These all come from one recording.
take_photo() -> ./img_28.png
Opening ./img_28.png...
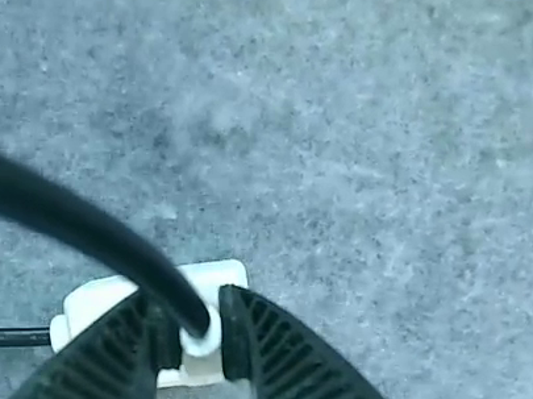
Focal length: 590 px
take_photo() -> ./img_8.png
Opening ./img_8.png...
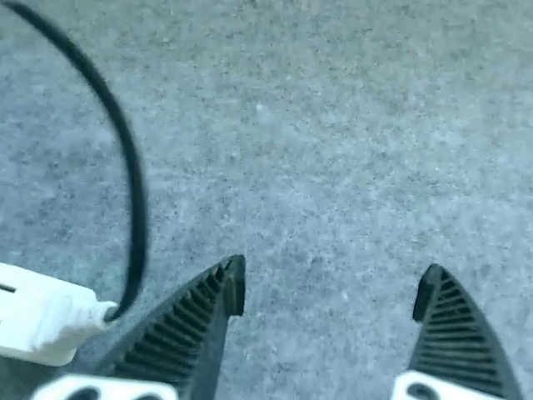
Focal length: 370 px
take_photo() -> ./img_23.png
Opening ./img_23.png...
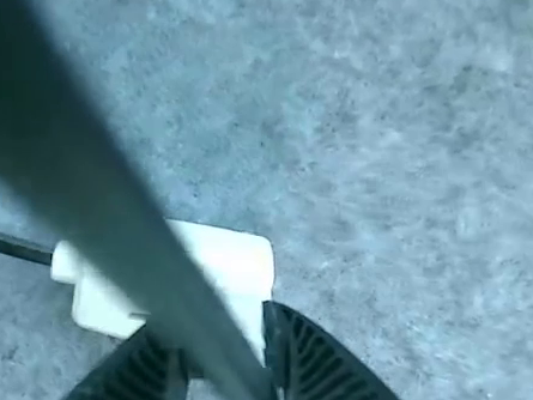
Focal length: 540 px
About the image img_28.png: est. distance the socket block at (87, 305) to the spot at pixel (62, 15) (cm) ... 8.6
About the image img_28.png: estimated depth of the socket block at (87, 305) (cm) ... 16.0
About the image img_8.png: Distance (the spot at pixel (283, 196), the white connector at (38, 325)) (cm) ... 11.1
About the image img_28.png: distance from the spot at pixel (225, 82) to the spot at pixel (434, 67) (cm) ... 5.9
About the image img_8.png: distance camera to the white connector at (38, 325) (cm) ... 12.9
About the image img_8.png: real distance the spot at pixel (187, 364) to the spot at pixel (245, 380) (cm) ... 7.5
